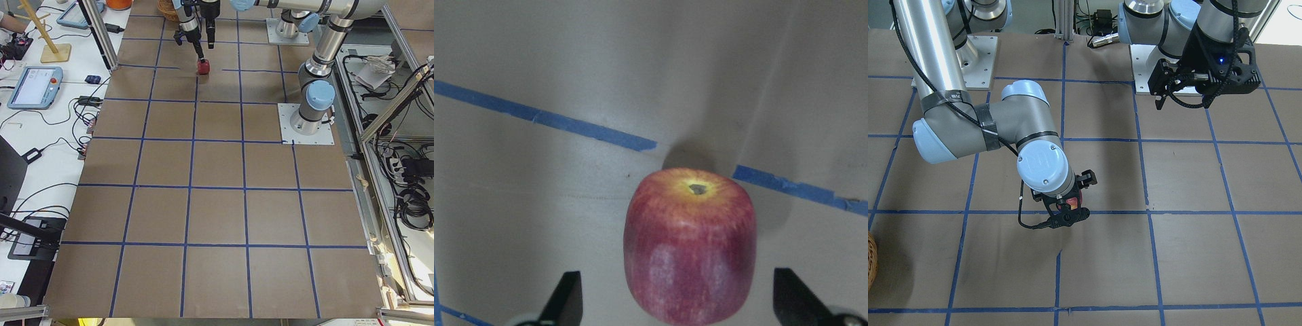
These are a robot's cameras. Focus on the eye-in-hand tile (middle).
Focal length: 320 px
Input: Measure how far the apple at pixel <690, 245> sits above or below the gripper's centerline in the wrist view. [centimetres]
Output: 2.2 centimetres up.
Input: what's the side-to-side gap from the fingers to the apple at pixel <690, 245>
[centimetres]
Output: 0.6 centimetres right.
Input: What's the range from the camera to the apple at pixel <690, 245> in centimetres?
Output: 14.2 centimetres.
